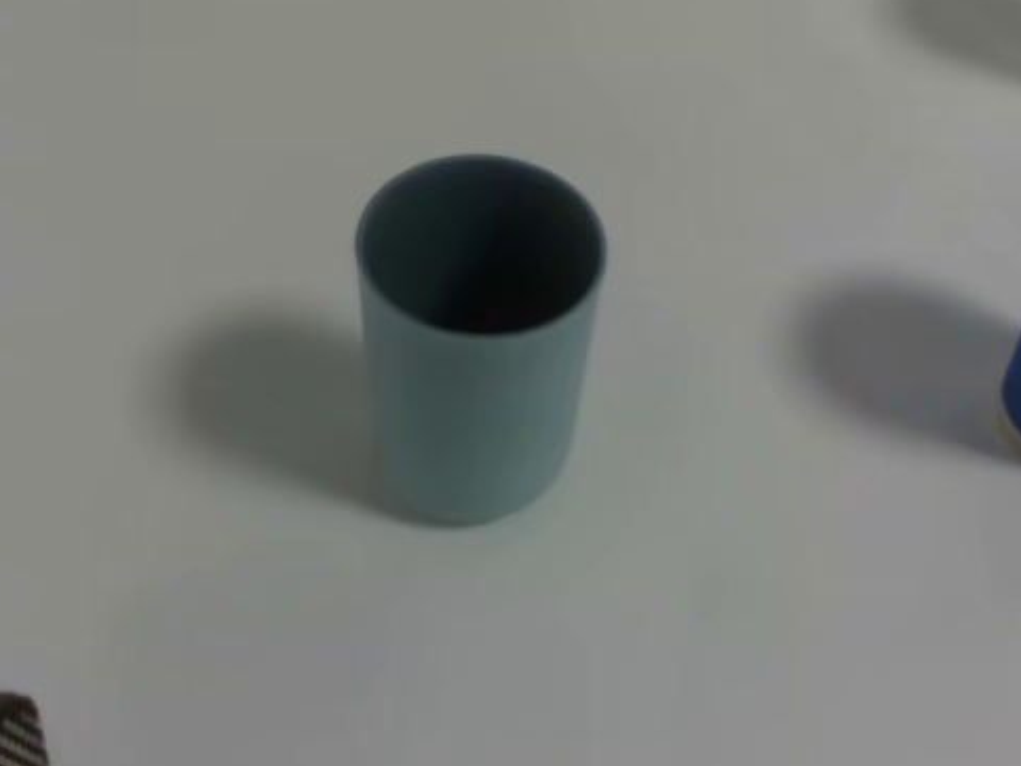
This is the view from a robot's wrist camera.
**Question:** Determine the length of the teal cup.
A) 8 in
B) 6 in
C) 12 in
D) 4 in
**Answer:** D

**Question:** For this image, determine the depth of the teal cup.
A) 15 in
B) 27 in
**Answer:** A

